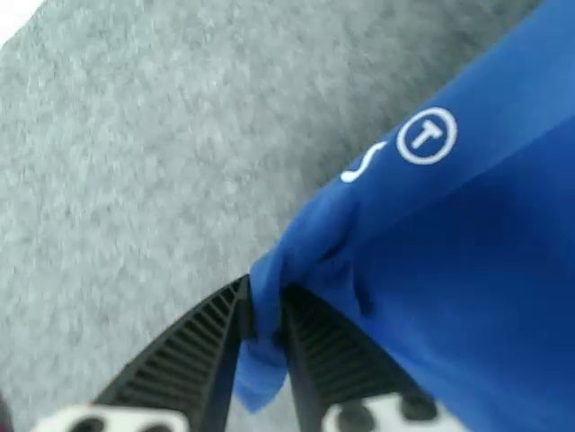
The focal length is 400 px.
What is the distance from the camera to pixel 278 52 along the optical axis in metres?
0.200

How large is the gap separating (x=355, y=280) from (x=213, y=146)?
10.4 cm

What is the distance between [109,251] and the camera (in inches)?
8.98

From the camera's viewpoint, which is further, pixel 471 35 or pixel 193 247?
pixel 193 247

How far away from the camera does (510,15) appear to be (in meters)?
0.166

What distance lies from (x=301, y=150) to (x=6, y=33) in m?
0.219

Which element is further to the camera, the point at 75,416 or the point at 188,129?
the point at 188,129

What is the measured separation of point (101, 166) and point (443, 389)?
205mm

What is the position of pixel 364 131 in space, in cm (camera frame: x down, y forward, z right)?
(-3.9, 18.4, 3.6)

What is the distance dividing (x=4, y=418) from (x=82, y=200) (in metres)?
0.145

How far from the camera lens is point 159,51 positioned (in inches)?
8.80

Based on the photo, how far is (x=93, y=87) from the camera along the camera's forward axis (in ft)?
0.778

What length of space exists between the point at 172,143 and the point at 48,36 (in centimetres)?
11.7

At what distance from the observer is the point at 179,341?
0.099 meters

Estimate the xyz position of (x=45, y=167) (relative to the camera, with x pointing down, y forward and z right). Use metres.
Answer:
(-0.030, 0.247, -0.146)

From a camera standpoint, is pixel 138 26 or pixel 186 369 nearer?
pixel 186 369

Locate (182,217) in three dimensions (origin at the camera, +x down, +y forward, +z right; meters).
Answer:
(0.000, 0.213, -0.054)

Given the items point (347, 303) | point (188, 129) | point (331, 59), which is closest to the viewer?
point (347, 303)

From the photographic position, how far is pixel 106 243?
0.751 ft

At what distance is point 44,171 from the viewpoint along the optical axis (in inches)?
9.73

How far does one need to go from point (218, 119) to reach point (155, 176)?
4.7cm

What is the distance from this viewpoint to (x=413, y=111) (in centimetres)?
17.7

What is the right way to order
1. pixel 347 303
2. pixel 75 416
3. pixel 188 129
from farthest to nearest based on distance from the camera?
pixel 188 129 > pixel 347 303 > pixel 75 416
